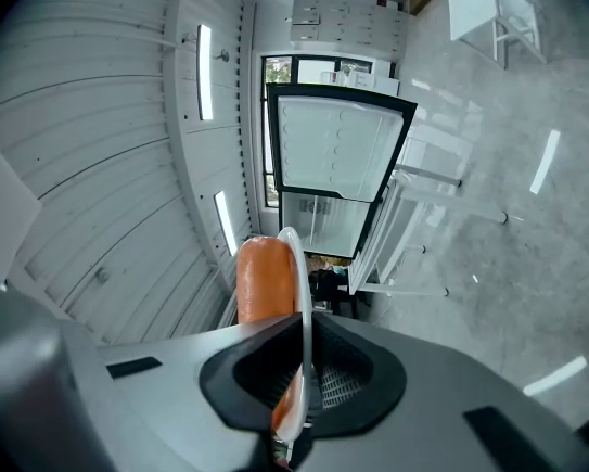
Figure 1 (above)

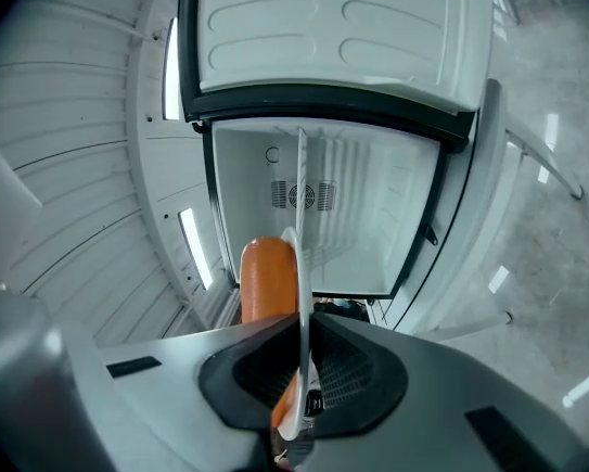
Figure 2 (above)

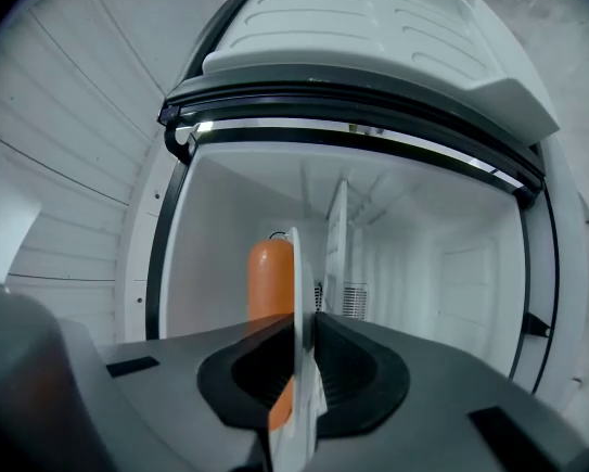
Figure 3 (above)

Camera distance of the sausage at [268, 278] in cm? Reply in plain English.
The distance between the camera and the sausage at [268, 278] comes out to 13.1 centimetres.
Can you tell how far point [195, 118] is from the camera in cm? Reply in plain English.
Point [195, 118] appears at a camera distance of 11.4 centimetres.
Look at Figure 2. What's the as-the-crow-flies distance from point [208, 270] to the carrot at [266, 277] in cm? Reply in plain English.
The distance separating point [208, 270] and the carrot at [266, 277] is roughly 252.0 centimetres.
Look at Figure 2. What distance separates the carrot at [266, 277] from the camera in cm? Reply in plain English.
The carrot at [266, 277] sits 12.4 centimetres from the camera.
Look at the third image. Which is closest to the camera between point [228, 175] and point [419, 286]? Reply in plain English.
Between point [228, 175] and point [419, 286], the one closer to the camera is point [228, 175].
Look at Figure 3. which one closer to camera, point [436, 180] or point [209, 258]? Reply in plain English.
In the comparison between point [436, 180] and point [209, 258], the closer to the camera is point [436, 180].
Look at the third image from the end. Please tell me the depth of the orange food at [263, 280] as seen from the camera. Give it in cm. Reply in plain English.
Seen from the camera, the orange food at [263, 280] lies at a depth of 12.3 centimetres.
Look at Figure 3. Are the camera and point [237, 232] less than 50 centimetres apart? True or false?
true
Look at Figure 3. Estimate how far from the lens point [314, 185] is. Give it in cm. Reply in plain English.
The range from the camera to point [314, 185] is 18.8 centimetres.
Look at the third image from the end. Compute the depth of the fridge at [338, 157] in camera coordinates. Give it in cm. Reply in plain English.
The range from the camera to the fridge at [338, 157] is 53.0 centimetres.
